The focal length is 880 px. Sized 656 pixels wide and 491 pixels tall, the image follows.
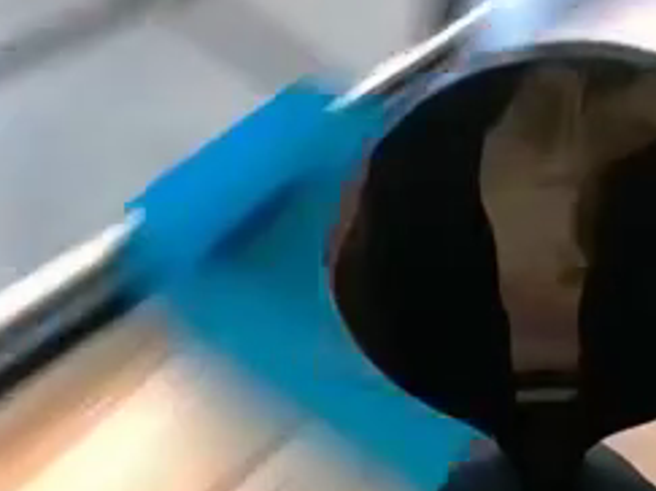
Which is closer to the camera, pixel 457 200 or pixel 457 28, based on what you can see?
pixel 457 200

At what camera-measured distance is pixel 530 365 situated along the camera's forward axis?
0.291 feet

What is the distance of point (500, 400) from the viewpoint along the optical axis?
0.297 feet

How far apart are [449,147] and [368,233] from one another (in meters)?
0.012

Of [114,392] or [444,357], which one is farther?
[114,392]

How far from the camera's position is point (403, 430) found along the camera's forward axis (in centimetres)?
30.3

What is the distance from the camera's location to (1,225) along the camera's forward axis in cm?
161.1

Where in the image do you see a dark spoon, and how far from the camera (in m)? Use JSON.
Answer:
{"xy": [562, 241], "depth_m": 0.083}

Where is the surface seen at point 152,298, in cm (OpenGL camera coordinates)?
(-7.6, -2.4, -40.5)

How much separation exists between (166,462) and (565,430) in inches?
11.03

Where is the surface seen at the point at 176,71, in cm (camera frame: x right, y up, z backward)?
(-30.5, 35.9, -193.5)

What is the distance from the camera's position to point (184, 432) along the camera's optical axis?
1.172 feet

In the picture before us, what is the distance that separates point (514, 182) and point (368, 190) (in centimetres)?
1.4

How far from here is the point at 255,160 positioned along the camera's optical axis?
401 mm

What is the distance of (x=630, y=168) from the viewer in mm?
80

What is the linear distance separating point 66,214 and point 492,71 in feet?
5.314

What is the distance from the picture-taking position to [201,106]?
184.9cm

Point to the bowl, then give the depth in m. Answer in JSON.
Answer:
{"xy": [546, 422], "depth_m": 0.090}

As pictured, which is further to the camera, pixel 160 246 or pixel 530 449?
pixel 160 246
